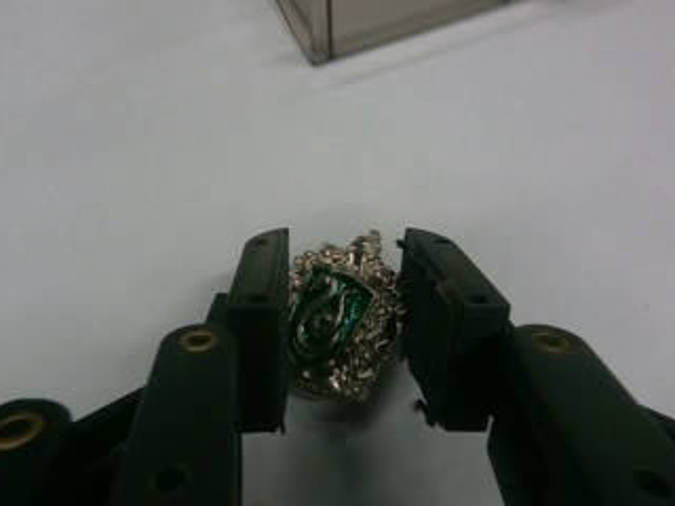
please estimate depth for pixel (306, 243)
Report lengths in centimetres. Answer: I'd estimate 13.0 cm.
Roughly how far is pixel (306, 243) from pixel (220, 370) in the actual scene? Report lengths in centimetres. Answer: 7.1 cm or so.
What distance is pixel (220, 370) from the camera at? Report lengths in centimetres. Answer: The camera is 6.2 cm from pixel (220, 370).
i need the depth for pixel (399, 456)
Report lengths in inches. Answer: About 4.0 in from the camera.
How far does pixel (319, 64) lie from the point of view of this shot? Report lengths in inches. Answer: Maybe 6.5 in.
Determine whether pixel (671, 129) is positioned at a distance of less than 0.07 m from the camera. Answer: no
